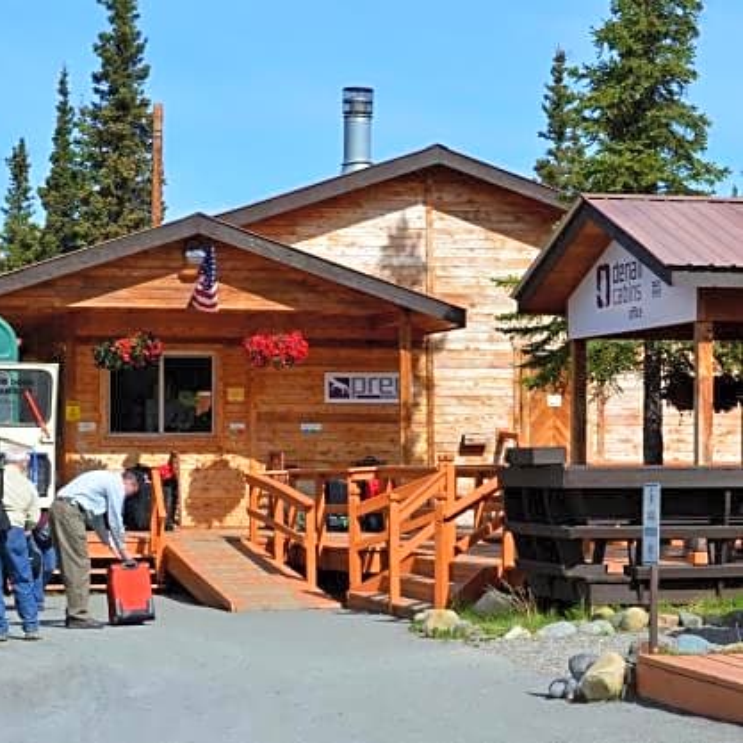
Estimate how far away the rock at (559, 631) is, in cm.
1371.1
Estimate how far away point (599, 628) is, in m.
13.617
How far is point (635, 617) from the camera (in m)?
13.758
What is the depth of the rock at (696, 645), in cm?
1093.0
